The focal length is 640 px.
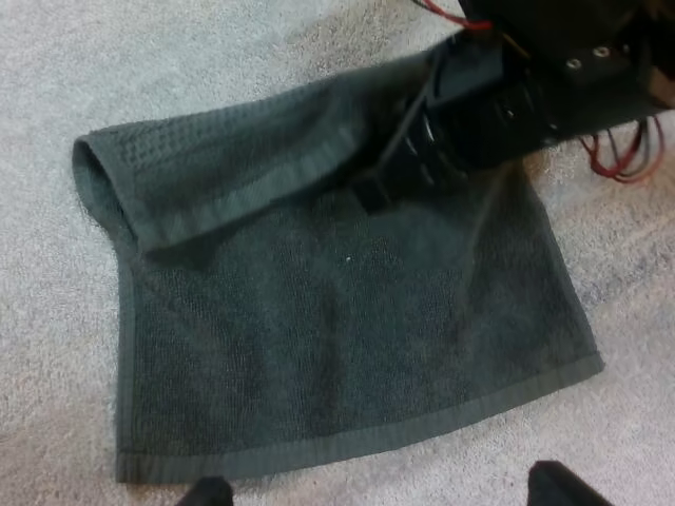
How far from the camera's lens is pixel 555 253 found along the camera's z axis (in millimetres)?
393

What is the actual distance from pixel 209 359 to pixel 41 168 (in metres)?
0.137

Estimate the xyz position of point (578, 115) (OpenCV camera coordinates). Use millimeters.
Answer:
(94, -62, 267)

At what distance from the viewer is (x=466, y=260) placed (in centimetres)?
38.0

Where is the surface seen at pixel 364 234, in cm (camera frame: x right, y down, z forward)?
(0.8, -1.7, 37.2)

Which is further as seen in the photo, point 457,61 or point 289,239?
point 289,239

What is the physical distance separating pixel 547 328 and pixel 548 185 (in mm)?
91

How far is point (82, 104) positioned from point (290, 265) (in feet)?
0.480

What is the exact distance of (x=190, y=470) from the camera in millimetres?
322

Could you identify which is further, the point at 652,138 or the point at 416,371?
the point at 652,138

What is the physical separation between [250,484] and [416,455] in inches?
3.50

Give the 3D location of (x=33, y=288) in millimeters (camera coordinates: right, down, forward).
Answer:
(-162, 12, 330)

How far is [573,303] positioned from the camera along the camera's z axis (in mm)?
387

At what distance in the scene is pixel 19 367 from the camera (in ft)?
1.048

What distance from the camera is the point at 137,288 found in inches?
13.33

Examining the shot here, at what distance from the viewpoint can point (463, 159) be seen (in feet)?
1.040

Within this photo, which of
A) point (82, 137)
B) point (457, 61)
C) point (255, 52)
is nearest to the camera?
point (457, 61)

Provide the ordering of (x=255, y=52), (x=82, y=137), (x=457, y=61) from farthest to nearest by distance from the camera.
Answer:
(x=255, y=52) > (x=82, y=137) > (x=457, y=61)

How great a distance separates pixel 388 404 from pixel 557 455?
0.101 metres

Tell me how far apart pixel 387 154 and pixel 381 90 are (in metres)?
0.042

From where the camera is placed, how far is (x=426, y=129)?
0.312 meters

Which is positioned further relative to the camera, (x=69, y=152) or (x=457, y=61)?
(x=69, y=152)

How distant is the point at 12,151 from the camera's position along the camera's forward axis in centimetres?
34.7
